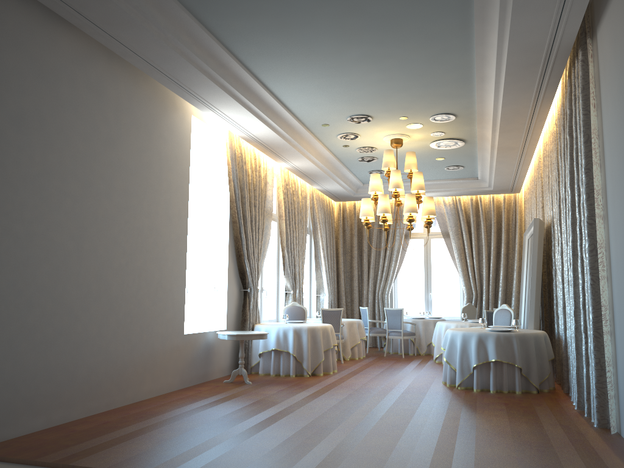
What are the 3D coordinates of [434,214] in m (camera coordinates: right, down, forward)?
(2.17, -0.35, 9.59)

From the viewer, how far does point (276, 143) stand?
9704 mm

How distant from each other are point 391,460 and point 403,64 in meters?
4.85

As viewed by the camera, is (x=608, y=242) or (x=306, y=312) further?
(x=306, y=312)

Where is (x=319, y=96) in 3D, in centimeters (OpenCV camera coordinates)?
(11, -207, 815)

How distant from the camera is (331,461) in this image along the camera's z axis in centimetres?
431

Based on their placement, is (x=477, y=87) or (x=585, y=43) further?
(x=477, y=87)

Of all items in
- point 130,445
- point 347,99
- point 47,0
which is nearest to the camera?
point 130,445

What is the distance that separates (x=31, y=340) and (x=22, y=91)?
2.38 m

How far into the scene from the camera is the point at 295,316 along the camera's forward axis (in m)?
10.9

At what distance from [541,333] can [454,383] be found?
1469 mm

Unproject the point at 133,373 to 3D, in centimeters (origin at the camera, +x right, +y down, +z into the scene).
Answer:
(-221, 172, 666)

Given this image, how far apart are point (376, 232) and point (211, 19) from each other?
9.82m

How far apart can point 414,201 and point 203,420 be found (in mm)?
5323

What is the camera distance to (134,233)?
6.77 meters

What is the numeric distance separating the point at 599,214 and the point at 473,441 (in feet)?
8.72

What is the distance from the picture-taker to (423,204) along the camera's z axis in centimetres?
967

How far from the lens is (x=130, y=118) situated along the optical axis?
22.2 feet

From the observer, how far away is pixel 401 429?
5404 millimetres

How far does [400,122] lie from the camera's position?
30.5ft

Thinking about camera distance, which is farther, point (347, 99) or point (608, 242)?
point (347, 99)

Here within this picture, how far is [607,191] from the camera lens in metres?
5.46

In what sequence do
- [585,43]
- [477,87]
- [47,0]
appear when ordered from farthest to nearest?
1. [477,87]
2. [585,43]
3. [47,0]
